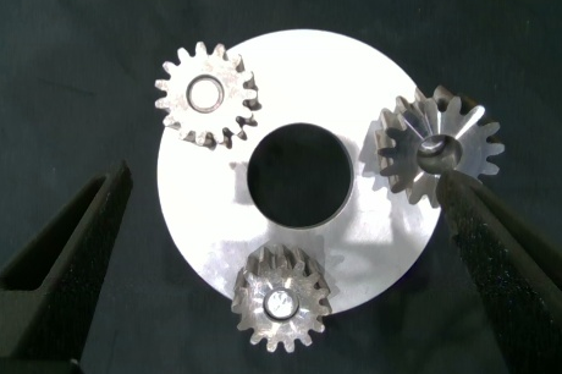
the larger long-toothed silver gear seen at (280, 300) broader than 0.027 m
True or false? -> True.
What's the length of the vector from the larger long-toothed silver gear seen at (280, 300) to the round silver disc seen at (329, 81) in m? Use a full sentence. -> The segment joining the larger long-toothed silver gear seen at (280, 300) and the round silver disc seen at (329, 81) has a length of 0.10 m.
